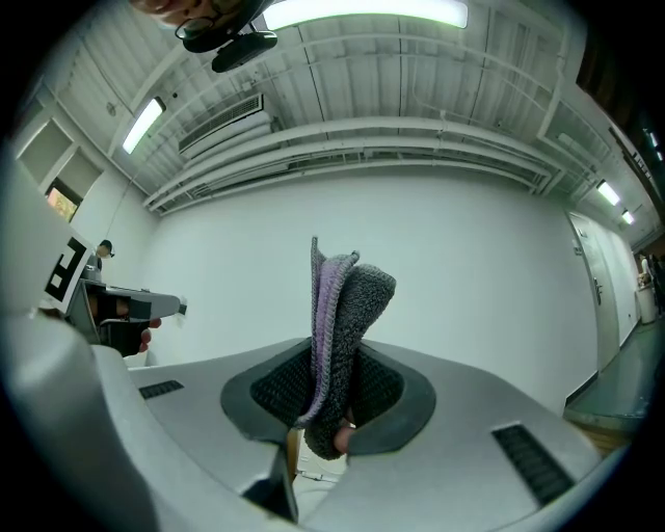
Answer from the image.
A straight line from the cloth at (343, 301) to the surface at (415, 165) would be 1801 mm long.
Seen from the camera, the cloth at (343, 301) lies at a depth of 92 mm.
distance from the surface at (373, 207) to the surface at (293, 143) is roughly 1036 mm
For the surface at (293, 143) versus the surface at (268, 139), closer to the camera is the surface at (268, 139).
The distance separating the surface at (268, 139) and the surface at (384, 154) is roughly 1045 mm.
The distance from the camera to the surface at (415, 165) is 1334 mm.
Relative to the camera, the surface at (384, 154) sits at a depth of 1244 mm.
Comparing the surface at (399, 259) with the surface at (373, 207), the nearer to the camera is the surface at (399, 259).
